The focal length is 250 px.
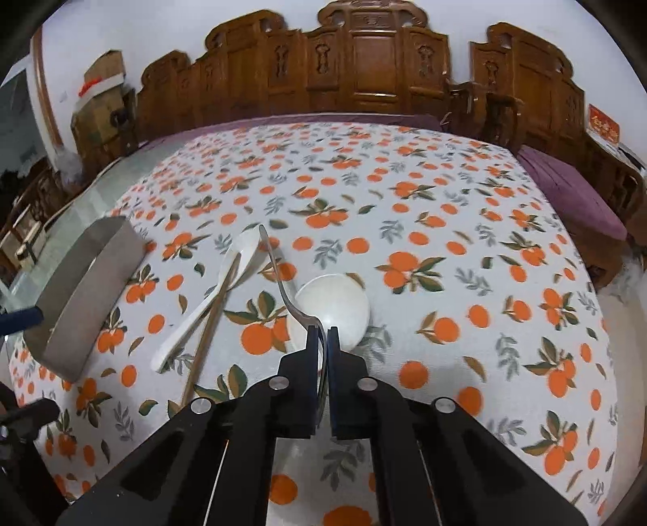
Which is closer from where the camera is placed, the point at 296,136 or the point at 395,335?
the point at 395,335

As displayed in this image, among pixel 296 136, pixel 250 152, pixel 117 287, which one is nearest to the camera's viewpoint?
pixel 117 287

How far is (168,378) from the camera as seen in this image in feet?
0.507

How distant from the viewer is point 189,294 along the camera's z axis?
0.685ft

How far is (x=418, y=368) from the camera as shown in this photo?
149mm

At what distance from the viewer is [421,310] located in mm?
178

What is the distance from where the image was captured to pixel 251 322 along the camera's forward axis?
185mm

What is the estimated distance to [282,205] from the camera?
0.285 meters

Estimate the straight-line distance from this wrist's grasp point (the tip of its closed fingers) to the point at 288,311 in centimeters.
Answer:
6.2

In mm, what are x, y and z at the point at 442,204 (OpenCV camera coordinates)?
(143, -81, 265)

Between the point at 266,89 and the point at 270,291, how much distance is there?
4.204 ft

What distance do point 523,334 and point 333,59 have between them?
126.7cm

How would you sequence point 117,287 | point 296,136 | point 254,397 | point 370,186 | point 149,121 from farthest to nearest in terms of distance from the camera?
point 149,121, point 296,136, point 370,186, point 117,287, point 254,397

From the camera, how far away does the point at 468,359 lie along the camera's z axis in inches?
5.78

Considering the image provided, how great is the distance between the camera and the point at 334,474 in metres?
0.110

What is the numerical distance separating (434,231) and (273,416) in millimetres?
230

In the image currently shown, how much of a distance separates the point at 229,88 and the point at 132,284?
53.59 inches

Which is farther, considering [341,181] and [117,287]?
[341,181]

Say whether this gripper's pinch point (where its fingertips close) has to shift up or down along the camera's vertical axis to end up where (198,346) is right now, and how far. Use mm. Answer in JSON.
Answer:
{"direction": "down", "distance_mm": 21}

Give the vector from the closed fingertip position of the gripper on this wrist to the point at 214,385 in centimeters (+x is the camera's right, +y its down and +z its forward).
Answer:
(-7.8, 4.3, 2.3)

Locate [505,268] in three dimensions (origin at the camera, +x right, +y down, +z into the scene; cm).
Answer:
(17.8, -0.5, 19.5)

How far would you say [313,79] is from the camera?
93.0 centimetres

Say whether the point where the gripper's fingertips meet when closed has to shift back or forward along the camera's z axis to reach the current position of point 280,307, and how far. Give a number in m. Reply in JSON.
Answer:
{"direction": "forward", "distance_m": 0.063}

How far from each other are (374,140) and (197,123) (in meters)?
1.363

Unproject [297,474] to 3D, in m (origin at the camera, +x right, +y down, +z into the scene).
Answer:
(-0.015, 0.119, 0.111)

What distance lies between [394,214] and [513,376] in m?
0.198
